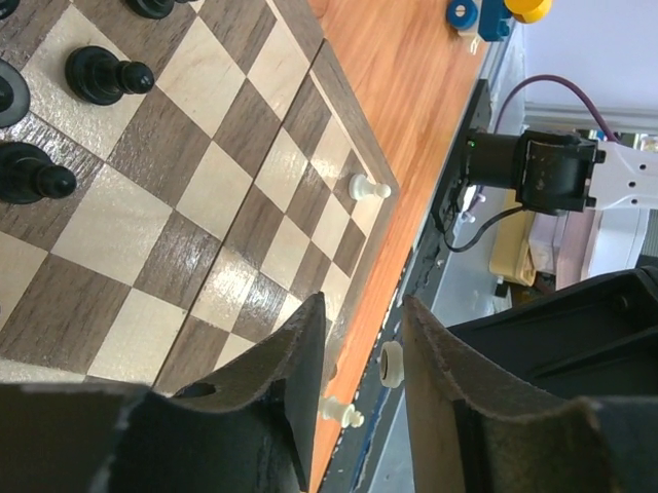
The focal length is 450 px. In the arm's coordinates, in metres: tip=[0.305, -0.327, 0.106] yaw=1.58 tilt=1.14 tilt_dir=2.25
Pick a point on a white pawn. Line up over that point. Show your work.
White pawn: pixel (364, 189)
Going straight down, the gripper lands at: (215, 265)
Offset right in the image ≈ 0.113 m
Offset up in the image ≈ 0.017 m
Image right, in the arm's axes = (cos(yaw), sin(yaw)) = (cos(1.58), sin(1.58)) = (-0.009, 1.000)
Image up, in the arm's axes = (-sin(yaw), cos(yaw)) = (-1.000, -0.009)
Move = offset right × image right + offset up × image up = 0.113 × (-0.009, 1.000) + 0.017 × (-1.000, -0.009) = (-0.018, 0.113) m
New position = tip + move = (0.305, -0.327) + (-0.018, 0.113) = (0.287, -0.214) m
Length of the move = √((-0.018)² + 0.113²) = 0.114 m
Lined up before the move (within 0.02 m)? 0.114 ≥ 0.02, so no
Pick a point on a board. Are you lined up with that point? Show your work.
Board: pixel (149, 272)
Going straight down, the gripper lands at: (215, 265)
Offset right in the image ≈ -0.030 m
Offset up in the image ≈ 0.006 m
Image right, in the arm's axes = (cos(yaw), sin(yaw)) = (cos(1.58), sin(1.58)) = (-0.009, 1.000)
Image up, in the arm's axes = (-sin(yaw), cos(yaw)) = (-1.000, -0.009)
Move = offset right × image right + offset up × image up = -0.030 × (-0.009, 1.000) + 0.006 × (-1.000, -0.009) = (-0.006, -0.030) m
New position = tip + move = (0.305, -0.327) + (-0.006, -0.030) = (0.299, -0.357) m
Length of the move = √((-0.006)² + (-0.030)²) = 0.031 m
Lined up (within 0.02 m)? 0.031 ≥ 0.02, so no
